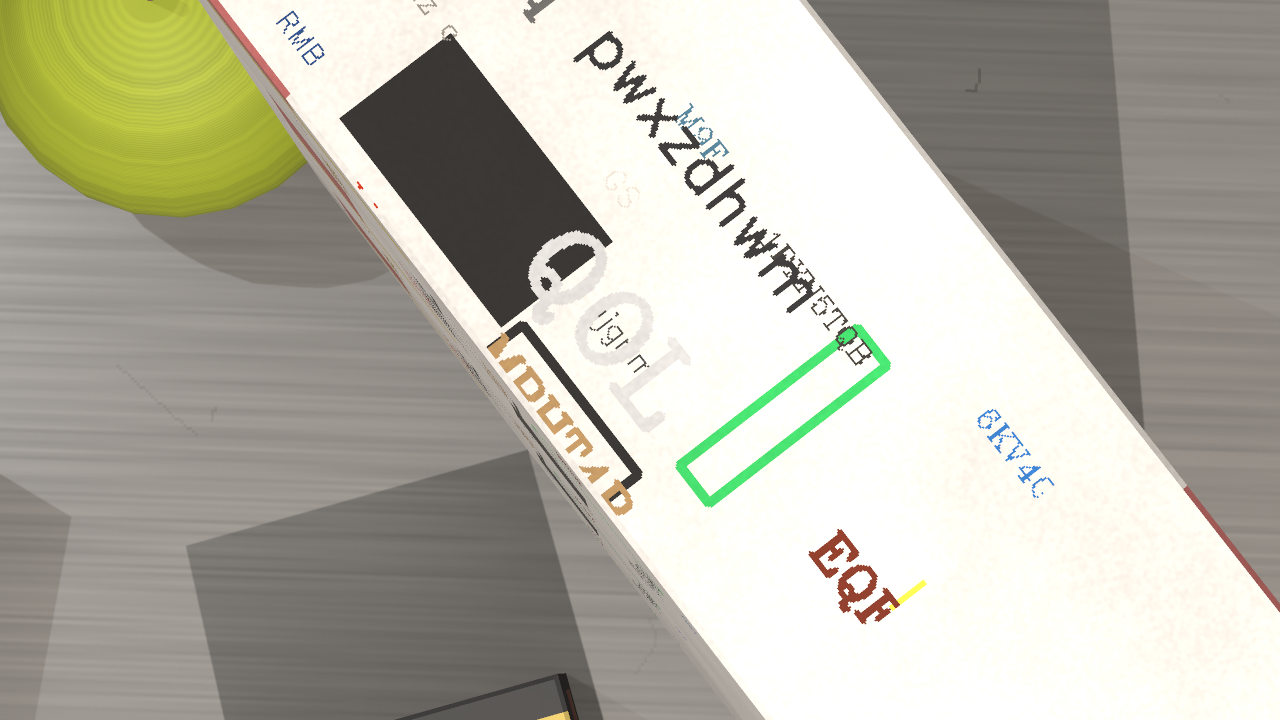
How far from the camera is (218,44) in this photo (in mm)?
696

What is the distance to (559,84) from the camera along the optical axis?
1.545ft

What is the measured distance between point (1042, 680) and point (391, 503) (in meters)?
0.30

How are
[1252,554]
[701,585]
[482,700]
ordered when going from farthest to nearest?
[1252,554] → [482,700] → [701,585]

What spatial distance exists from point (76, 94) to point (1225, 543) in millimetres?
296

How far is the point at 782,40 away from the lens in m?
0.47

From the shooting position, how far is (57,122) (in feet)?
2.31

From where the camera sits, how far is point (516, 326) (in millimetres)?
469

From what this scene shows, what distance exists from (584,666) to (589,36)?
0.971ft

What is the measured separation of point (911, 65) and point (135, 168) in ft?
0.51

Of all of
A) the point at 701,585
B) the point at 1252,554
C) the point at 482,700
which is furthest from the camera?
the point at 1252,554

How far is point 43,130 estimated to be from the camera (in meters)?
0.71

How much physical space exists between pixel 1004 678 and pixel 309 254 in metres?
0.32

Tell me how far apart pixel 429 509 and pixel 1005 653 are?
0.30 metres

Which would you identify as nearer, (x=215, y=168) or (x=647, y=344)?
(x=647, y=344)

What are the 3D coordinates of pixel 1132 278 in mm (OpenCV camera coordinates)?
(95, -16, 757)

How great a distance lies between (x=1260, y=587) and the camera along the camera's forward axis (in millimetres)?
466

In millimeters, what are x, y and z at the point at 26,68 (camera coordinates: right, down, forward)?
(-110, -52, 704)

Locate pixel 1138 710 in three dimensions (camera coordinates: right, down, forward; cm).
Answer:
(5.9, 4.1, 46.5)

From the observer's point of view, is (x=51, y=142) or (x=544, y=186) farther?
(x=51, y=142)

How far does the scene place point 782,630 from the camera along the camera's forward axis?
46.6 centimetres

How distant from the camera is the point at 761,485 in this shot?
46.7cm
